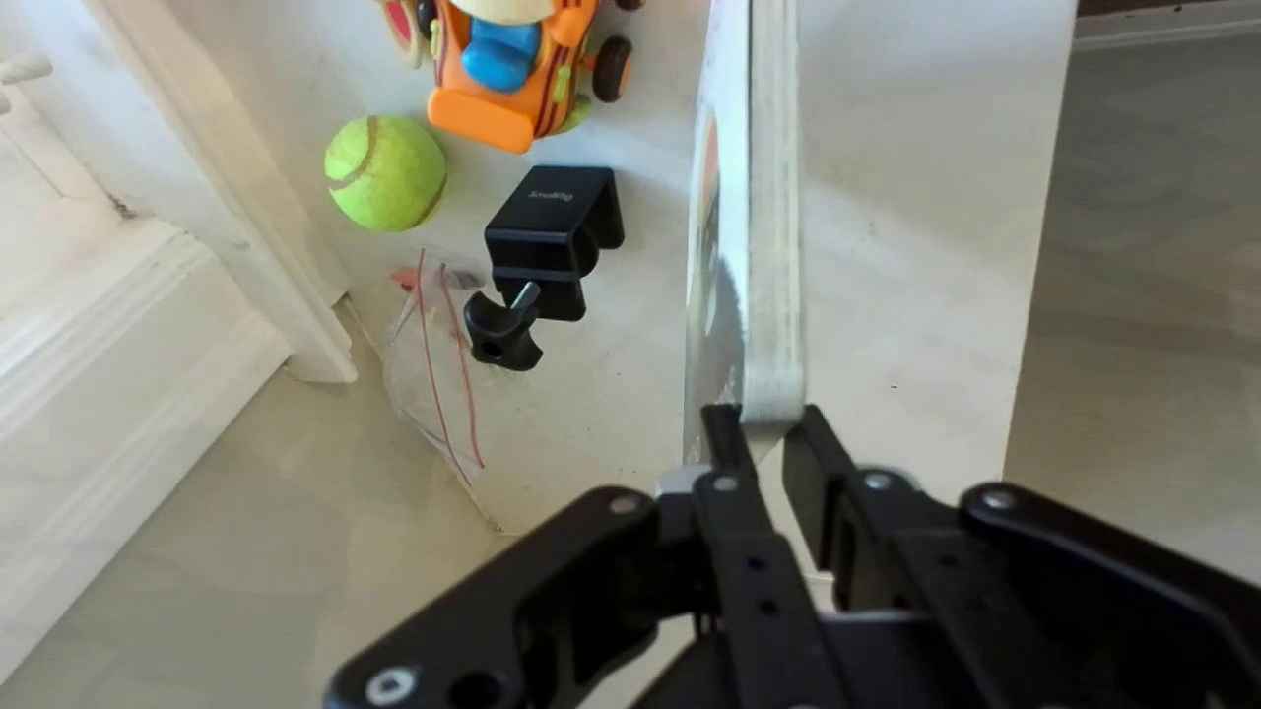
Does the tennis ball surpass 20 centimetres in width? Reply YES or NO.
NO
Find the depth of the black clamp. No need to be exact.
approximately 36 centimetres
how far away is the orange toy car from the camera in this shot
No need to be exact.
approximately 31 centimetres
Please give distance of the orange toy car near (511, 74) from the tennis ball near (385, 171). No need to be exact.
approximately 11 centimetres
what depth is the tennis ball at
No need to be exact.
approximately 39 centimetres
